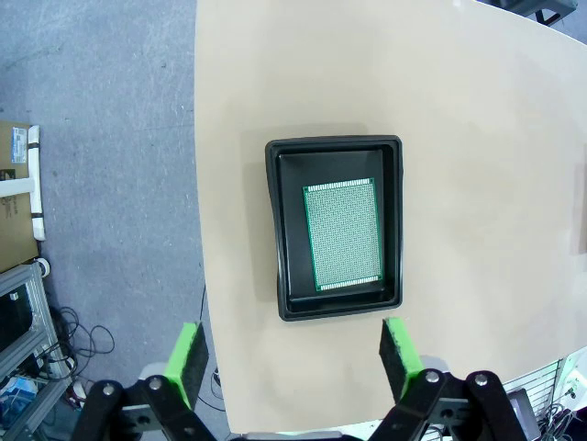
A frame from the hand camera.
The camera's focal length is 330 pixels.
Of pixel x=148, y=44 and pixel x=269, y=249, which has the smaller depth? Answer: Pixel x=269, y=249.
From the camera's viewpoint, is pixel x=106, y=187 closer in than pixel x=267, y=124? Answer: No
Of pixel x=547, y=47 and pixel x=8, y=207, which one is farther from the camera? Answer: Farther: pixel x=8, y=207
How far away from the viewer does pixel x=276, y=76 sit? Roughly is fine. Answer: The depth is 0.33 meters.
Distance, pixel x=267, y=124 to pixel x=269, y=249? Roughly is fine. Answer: It comes to 0.13 meters.
